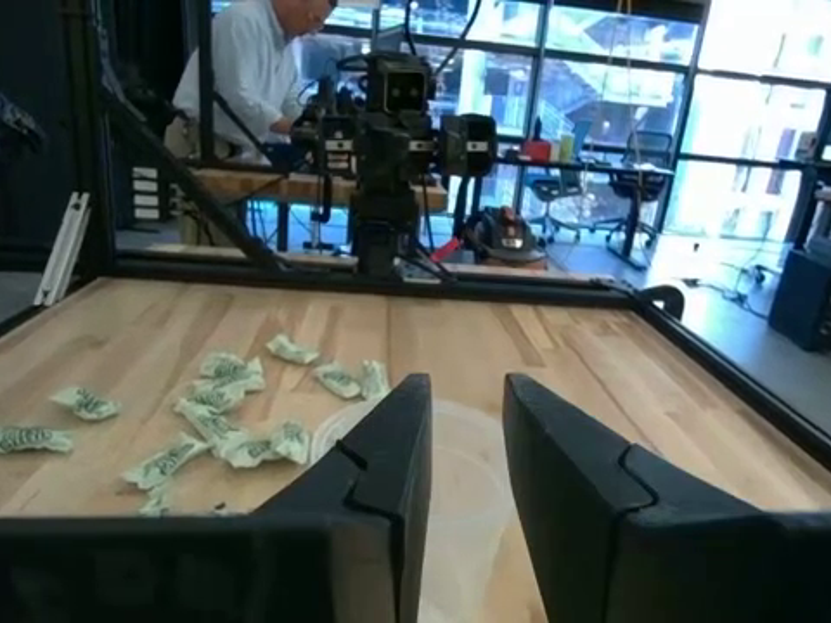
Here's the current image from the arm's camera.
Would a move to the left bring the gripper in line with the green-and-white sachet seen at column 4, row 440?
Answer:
Yes.
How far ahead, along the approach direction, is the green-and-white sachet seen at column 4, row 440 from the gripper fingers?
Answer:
It's 0.223 m.
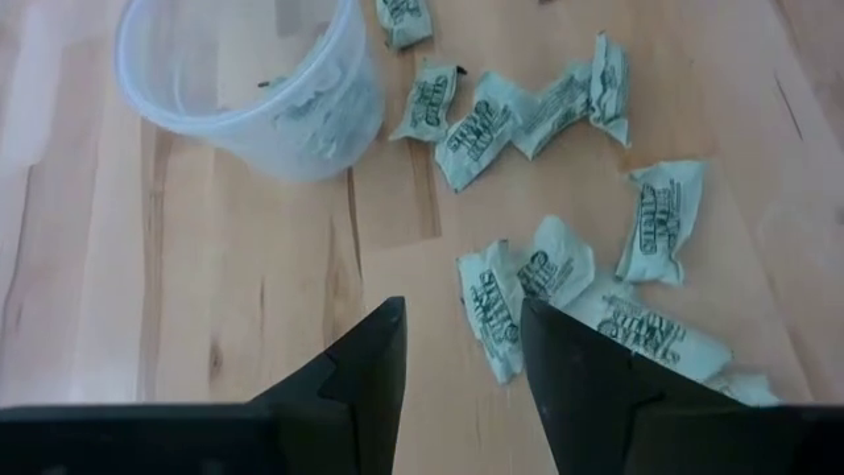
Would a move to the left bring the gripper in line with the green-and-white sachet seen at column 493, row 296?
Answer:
No.
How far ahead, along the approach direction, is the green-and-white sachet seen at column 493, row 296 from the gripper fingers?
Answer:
It's 0.069 m.
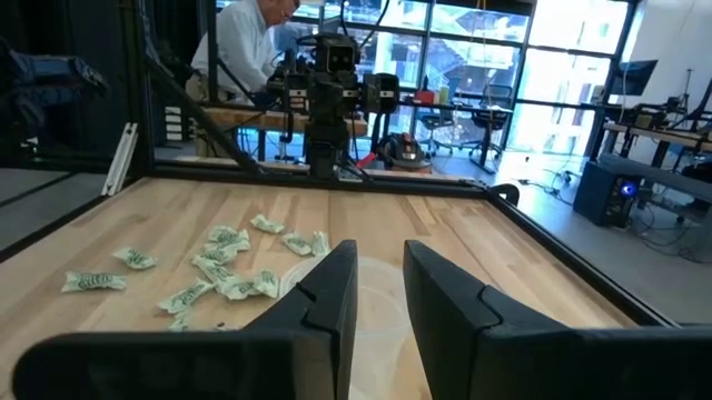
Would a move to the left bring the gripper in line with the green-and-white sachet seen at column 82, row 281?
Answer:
Yes.
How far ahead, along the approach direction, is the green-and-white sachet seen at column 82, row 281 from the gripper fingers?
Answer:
It's 0.224 m.
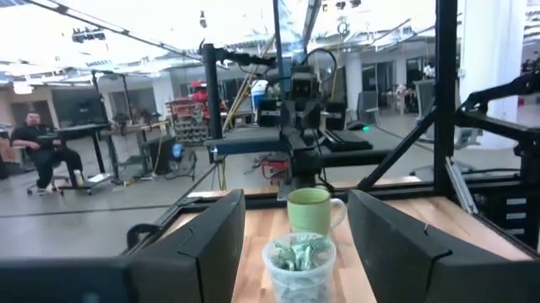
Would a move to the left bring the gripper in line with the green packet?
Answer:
No.
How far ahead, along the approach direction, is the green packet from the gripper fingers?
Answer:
It's 0.197 m.
